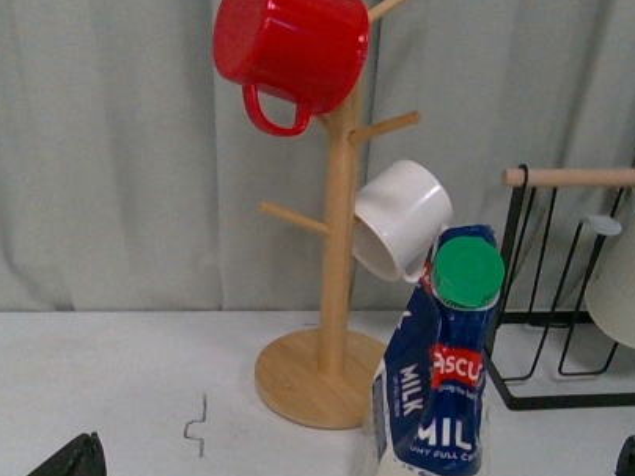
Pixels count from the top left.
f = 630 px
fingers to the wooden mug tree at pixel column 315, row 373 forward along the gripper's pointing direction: 34.3 centimeters
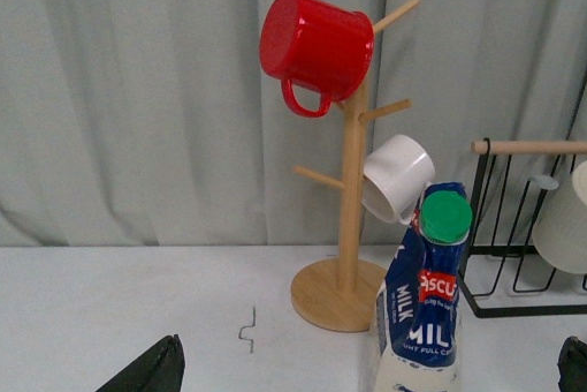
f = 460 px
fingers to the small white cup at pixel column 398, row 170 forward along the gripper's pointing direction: 34.8 centimeters
